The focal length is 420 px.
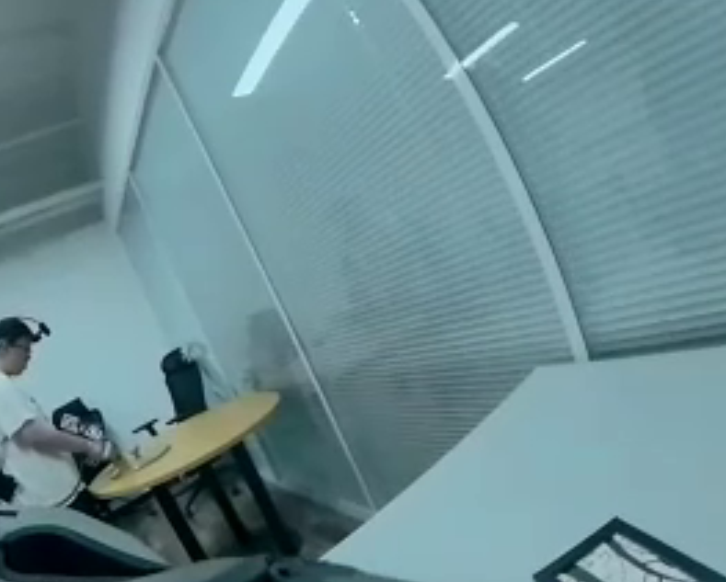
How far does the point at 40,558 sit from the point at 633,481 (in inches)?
22.72

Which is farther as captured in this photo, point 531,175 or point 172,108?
point 172,108

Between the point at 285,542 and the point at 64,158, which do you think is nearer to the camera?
the point at 285,542

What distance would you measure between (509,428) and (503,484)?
164 millimetres

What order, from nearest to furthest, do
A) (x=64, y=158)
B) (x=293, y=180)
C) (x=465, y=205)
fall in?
1. (x=465, y=205)
2. (x=293, y=180)
3. (x=64, y=158)

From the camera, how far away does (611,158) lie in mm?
700

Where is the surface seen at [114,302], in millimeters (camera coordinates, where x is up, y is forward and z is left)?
(-52, 3255, 2177)

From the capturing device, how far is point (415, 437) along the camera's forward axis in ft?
4.439

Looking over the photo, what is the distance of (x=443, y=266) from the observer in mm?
1050

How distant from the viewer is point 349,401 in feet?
5.184

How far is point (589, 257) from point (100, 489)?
1836mm

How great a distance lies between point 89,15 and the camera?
6.518 ft

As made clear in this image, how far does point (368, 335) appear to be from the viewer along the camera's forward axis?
1349 mm

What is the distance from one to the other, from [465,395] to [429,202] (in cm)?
52.4

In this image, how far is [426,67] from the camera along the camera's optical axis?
87.5cm

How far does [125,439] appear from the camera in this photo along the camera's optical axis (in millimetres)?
3025

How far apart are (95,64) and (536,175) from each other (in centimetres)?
272.0

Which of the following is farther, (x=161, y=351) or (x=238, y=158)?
(x=161, y=351)

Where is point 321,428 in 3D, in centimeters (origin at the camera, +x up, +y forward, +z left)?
(-62.6, 181.9, 17.5)

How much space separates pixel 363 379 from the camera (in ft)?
4.794

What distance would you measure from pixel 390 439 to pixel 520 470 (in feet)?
3.130

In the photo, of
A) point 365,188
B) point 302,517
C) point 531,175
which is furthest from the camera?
point 302,517

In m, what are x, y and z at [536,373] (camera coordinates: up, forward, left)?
(-0.170, 0.891, -0.381)
